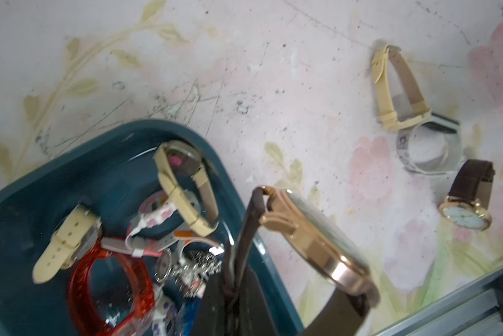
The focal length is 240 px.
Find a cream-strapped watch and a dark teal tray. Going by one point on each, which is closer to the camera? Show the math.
Cream-strapped watch: pixel (387, 53), depth ≈ 23.3 cm
Dark teal tray: pixel (104, 175), depth ≈ 20.5 cm
Depths: 20.5 < 23.3
Closer to the camera: dark teal tray
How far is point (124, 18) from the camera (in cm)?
20.6
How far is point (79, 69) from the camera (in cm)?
20.2
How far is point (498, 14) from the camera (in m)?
0.271
